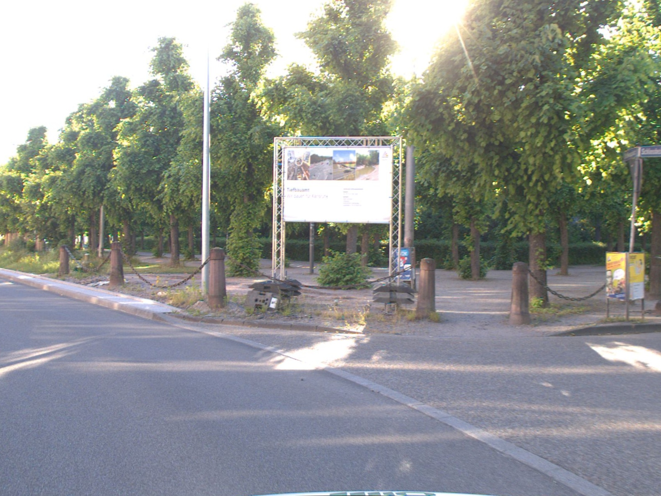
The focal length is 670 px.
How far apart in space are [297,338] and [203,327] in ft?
7.49

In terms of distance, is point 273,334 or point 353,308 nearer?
point 273,334

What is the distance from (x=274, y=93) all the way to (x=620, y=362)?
14.0 meters

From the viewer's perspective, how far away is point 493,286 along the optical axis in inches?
829

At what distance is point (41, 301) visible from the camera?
17646 mm

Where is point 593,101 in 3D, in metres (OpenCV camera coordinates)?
(5.29, -2.82, 13.28)

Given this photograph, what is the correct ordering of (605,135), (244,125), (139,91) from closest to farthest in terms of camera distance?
1. (605,135)
2. (244,125)
3. (139,91)

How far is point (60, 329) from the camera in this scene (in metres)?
12.1

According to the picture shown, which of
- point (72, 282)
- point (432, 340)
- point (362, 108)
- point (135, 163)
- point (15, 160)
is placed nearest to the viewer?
point (432, 340)

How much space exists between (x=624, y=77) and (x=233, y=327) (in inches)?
348

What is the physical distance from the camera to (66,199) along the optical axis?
41903 millimetres

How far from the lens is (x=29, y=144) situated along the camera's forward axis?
200ft

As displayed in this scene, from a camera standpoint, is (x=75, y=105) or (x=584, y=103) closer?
(x=584, y=103)

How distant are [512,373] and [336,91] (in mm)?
12923

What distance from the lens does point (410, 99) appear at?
46.9 feet

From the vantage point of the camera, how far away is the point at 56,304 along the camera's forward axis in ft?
56.4

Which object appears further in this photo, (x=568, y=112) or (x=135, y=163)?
(x=135, y=163)

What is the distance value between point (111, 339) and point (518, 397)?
273 inches

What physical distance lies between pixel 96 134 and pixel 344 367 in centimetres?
3132

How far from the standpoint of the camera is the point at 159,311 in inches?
548

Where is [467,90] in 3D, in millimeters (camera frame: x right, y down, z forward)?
(2753, -3006, 13294)

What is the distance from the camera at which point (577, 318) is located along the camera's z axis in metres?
13.5

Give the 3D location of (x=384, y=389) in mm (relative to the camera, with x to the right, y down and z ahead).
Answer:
(578, 1437, 7127)
